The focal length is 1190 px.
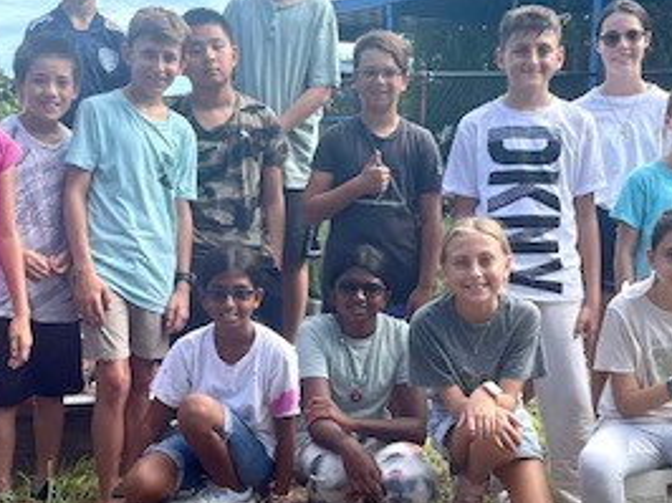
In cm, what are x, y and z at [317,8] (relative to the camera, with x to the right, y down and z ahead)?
(-8, -95, 482)

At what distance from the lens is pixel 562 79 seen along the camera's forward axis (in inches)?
579

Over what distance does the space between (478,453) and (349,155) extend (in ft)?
4.24

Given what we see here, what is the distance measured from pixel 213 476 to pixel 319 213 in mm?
1117

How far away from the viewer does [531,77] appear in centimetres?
424

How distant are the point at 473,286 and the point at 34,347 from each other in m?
1.59

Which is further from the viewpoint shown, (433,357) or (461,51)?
(461,51)

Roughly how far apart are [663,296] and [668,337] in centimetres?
13

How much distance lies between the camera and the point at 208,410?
3523mm

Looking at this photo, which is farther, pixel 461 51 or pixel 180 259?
pixel 461 51

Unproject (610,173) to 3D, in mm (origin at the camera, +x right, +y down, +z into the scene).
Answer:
(1038, -291, 4611)

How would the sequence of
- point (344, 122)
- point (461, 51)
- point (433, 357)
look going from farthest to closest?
1. point (461, 51)
2. point (344, 122)
3. point (433, 357)

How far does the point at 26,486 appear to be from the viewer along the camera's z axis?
428 centimetres

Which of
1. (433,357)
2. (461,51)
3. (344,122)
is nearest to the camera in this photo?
(433,357)

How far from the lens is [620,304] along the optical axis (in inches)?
146

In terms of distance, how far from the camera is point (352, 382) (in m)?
3.91

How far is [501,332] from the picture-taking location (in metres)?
3.75

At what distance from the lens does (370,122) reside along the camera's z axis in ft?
14.5

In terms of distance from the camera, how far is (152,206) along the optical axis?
4.06 m

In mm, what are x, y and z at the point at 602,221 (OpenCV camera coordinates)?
(1094, -119, 4978)

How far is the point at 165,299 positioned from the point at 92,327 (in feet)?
0.95

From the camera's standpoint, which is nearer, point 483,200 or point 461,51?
point 483,200

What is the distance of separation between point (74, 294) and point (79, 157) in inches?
18.1
